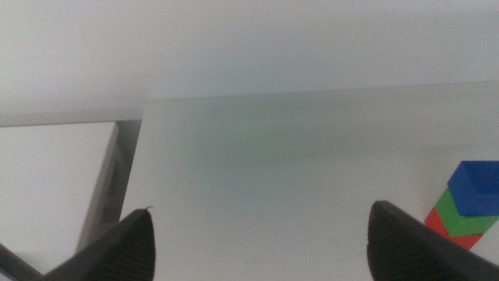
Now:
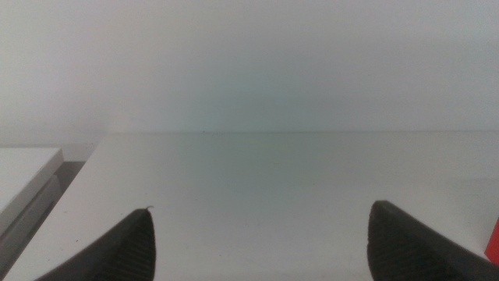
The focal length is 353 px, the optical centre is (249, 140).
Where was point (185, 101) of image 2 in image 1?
[208, 75]
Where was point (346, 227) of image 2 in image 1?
[332, 197]
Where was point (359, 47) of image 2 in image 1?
[362, 26]
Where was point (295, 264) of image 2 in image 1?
[293, 230]
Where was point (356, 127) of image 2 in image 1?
[356, 87]
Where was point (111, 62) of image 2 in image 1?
[143, 50]
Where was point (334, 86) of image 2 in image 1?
[338, 58]
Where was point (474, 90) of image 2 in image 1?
[467, 54]
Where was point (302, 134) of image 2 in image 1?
[308, 96]
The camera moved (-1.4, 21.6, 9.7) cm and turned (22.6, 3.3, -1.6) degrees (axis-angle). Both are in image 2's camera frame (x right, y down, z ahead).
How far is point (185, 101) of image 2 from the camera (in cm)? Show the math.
Match in image 1: (208, 75)
Lens distortion: small
With the camera's turn undone = (208, 75) rotated by (-22.6, -3.3, 1.6) degrees = (187, 215)
Shift in y = 215 − 101 = 114 px
Pixels from centre = 215 − 140 = 75 px
Depth = (focal length × move down − pixels from centre × move ahead) ÷ shift = (353 × 21.6 − 75 × 9.7) ÷ 114 = (7624.8 − 727.5) ÷ 114 = 6897.3 ÷ 114 = 60.5 cm
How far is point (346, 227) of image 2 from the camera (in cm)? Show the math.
Match in image 1: (332, 197)
Lens distortion: small
With the camera's turn undone = (332, 197) rotated by (-22.6, -3.3, 1.6) degrees = (318, 359)
Shift in y = 359 − 227 = 132 px
Pixels from centre = 359 − 140 = 219 px
Depth = (focal length × move down − pixels from centre × move ahead) ÷ shift = (353 × 21.6 − 219 × 9.7) ÷ 132 = (7624.8 − 2124.3) ÷ 132 = 5500.5 ÷ 132 = 41.7 cm
